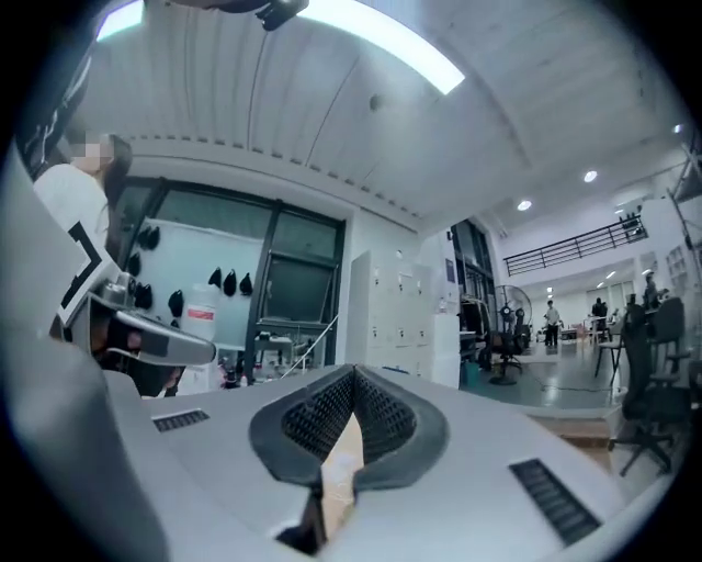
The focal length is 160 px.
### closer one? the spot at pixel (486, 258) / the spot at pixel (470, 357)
spot at pixel (470, 357)

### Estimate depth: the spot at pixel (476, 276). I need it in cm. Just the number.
450

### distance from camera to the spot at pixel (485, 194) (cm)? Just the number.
185

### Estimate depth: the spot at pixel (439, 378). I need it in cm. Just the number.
177

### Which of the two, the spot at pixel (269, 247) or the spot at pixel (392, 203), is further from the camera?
spot at pixel (392, 203)

